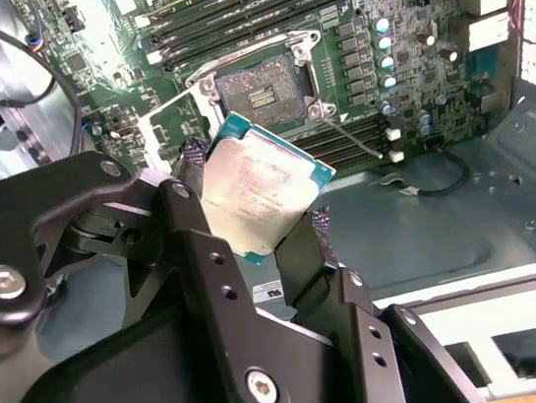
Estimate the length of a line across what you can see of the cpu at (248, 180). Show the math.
Actual size: about 4.4 cm
Edge pixels: (209, 148), (297, 221)
Size in pixels = sqrt((297 - 209)^2 + (221 - 148)^2) = 114 px
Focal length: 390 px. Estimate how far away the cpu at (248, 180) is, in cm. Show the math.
Distance = focal length * actual size / size in pixels = 390 * 4.4 / 114 = 15.1 cm
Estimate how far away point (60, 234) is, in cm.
9.0
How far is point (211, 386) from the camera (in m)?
0.063
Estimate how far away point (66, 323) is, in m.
0.315
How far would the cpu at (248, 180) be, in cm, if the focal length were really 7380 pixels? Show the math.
Distance = focal length * actual size / size in pixels = 7380 * 4.4 / 114 = 284.8 cm
